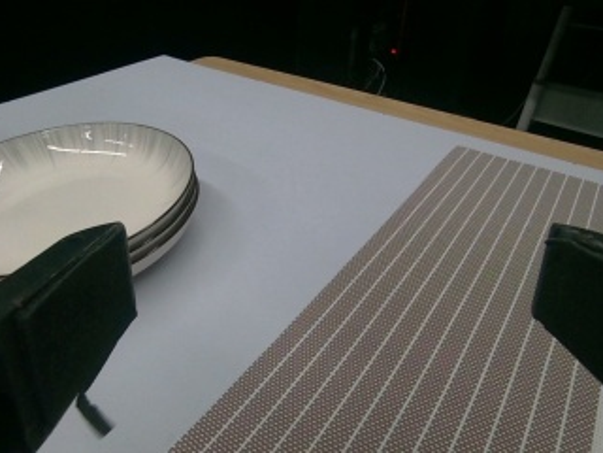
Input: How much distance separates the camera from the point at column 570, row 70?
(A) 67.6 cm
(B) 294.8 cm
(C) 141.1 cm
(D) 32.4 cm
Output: (C)
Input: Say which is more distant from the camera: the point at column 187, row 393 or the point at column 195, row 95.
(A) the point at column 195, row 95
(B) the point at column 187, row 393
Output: (A)
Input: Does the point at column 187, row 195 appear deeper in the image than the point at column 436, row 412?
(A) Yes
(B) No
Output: (A)
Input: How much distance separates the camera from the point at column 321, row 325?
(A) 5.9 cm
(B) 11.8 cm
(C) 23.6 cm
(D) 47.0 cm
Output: (C)
